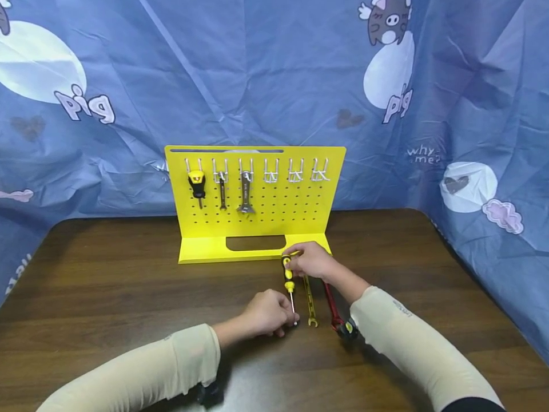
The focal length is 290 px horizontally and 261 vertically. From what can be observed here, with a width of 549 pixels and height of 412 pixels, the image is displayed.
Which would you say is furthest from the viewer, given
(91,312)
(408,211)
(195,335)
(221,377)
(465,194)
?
(408,211)

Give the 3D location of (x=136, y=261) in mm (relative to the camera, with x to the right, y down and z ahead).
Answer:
(-306, 138, 639)

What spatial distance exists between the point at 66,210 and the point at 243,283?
0.445 m

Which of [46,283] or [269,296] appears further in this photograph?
[46,283]

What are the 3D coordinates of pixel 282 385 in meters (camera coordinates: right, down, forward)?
(0.013, 0.328, 0.473)

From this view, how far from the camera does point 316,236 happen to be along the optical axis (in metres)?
0.745

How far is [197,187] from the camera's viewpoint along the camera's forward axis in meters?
0.572

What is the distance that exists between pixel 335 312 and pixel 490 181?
17.38 inches

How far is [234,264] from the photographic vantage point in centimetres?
65.2

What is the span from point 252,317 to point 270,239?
29.6cm

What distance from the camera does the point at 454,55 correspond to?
20.98 inches

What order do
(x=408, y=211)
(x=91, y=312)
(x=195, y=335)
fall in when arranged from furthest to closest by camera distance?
(x=408, y=211), (x=91, y=312), (x=195, y=335)

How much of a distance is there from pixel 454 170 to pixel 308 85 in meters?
0.392

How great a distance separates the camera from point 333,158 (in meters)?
0.601

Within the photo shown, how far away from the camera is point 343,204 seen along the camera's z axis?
815mm

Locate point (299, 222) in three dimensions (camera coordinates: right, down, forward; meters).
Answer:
(0.060, 0.045, 0.713)

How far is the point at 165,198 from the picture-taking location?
2.162ft

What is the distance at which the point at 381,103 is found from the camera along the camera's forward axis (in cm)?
55.2

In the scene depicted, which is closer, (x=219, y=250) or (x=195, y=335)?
(x=195, y=335)

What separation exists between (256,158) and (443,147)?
0.440 m

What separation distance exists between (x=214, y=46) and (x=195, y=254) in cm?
45.2

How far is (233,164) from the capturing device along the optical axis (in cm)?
58.1

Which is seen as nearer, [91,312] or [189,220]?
[91,312]
